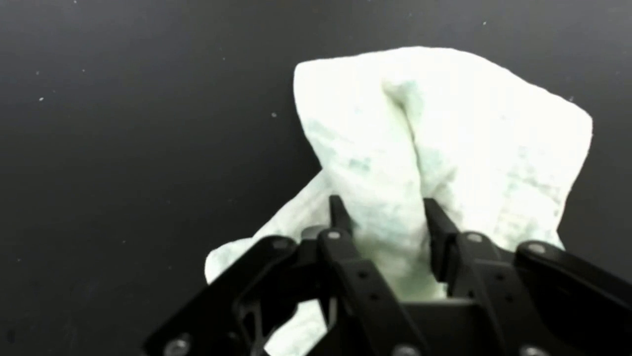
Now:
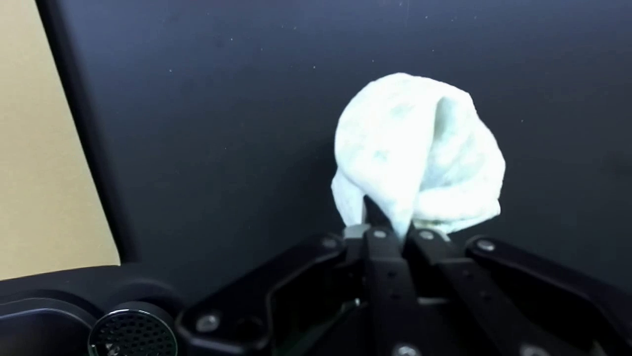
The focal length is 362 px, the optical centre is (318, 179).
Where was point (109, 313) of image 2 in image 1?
out of view
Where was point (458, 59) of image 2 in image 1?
out of view
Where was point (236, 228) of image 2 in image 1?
out of view
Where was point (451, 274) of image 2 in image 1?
on the gripper
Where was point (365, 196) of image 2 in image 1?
moved
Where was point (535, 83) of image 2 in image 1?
out of view
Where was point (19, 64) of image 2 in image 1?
out of view
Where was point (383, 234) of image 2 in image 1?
on the gripper
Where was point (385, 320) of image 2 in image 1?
on the gripper
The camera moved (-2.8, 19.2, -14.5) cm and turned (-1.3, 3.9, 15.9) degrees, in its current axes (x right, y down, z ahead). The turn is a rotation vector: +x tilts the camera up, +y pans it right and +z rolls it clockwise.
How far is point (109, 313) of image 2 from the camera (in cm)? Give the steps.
In image 1: out of view, so can't triangulate
Depth ≈ 36.4 cm
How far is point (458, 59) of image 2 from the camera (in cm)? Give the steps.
In image 1: out of view, so can't triangulate
Depth ≈ 36.5 cm
